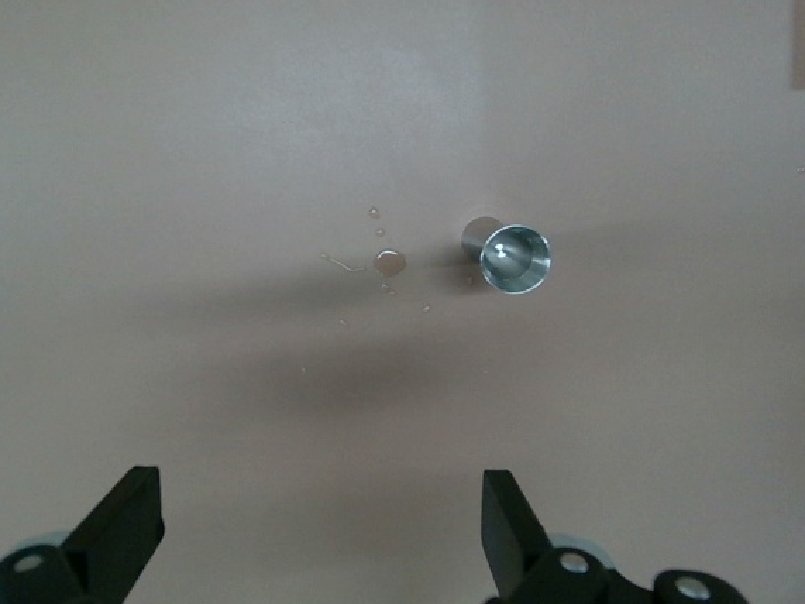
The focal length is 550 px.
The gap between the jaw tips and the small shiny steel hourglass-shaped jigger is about 0.279 metres.
